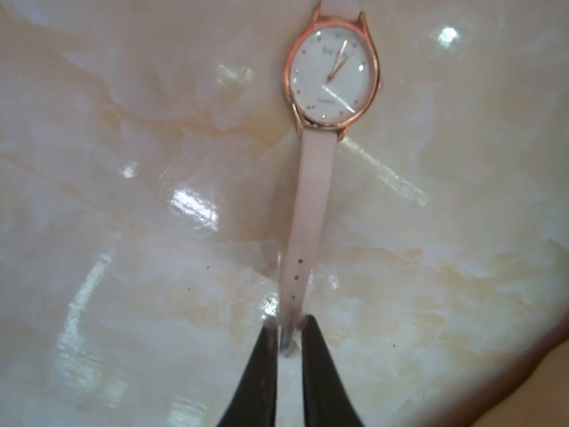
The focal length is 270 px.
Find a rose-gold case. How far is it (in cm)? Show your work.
Position in the image: (320, 22)
Edges: (284, 68), (379, 77)
Apparent span = √((379 − 284)² + (77 − 68)²) = 95 px
Physical span ≈ 3.1 cm
Depth = focal length × physical span ÷ apparent span = 270 × 3.1 ÷ 95 = 8.8 cm
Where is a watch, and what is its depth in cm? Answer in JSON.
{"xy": [330, 76], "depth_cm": 8.7}
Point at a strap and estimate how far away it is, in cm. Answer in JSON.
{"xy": [346, 7], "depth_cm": 8.3}
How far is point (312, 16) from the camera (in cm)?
8.4
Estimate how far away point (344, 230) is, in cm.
10.8
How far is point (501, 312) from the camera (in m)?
0.125
